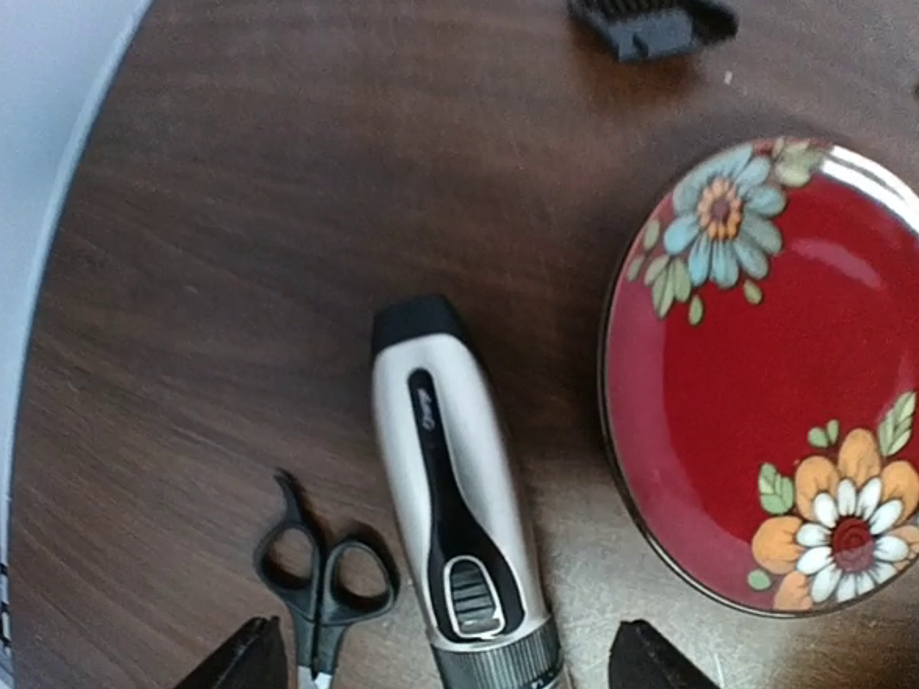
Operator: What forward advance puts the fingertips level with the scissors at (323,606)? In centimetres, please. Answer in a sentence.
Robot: Along the tool axis, the scissors at (323,606) sits beyond the tool tip by 6.3 centimetres.
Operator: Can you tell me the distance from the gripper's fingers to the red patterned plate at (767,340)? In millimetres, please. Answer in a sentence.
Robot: The separation between the fingertips and the red patterned plate at (767,340) measures 136 millimetres.
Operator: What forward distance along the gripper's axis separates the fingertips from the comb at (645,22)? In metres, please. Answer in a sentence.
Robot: Ignoring sideways offset, the comb at (645,22) is ahead of the fingertips along the approach axis by 0.126 metres.
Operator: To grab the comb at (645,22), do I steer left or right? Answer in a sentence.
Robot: With respect to the fingers, the comb at (645,22) is located on the right.
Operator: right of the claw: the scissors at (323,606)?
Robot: no
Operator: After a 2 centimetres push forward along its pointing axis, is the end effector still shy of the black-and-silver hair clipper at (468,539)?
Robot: yes
